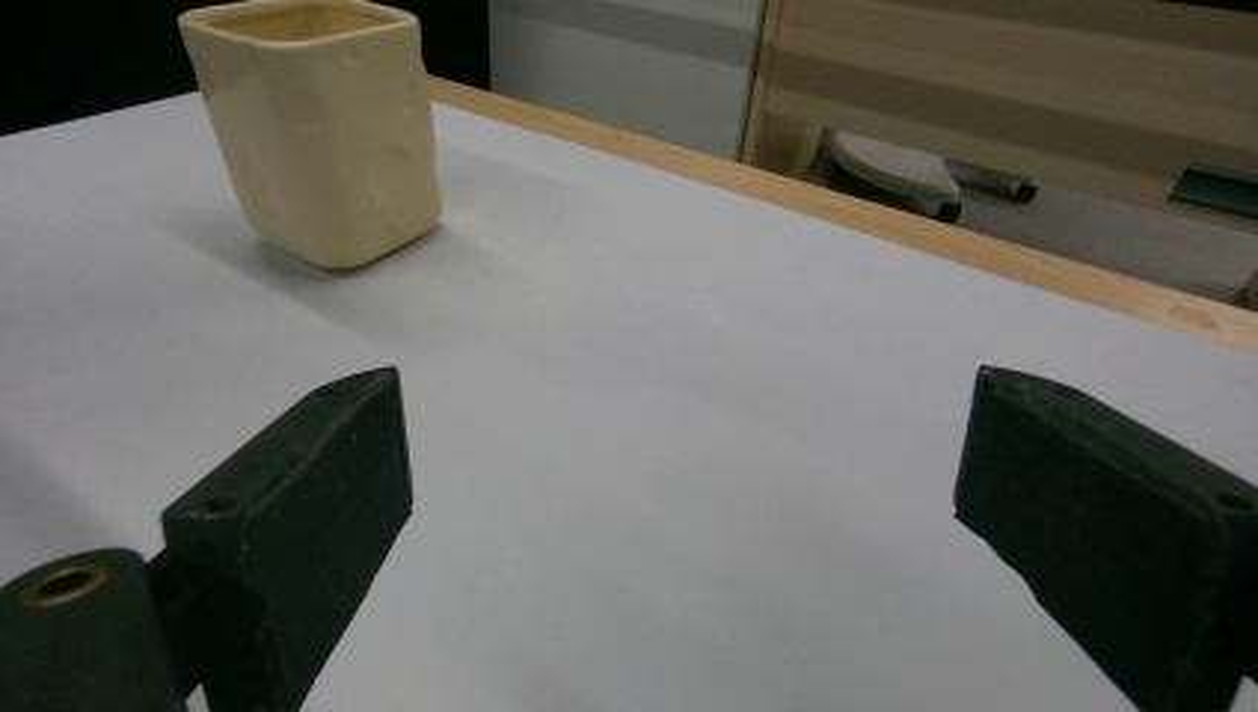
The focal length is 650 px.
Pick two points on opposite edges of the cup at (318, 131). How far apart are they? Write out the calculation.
True size ≈ 9.6 cm
Edge pixels: (222, 147), (427, 114)
Size in pixels = √((427 - 222)² + (147 - 114)²) = 208 px
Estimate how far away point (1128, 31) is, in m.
1.052
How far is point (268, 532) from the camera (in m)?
0.062
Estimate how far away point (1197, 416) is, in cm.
27.8
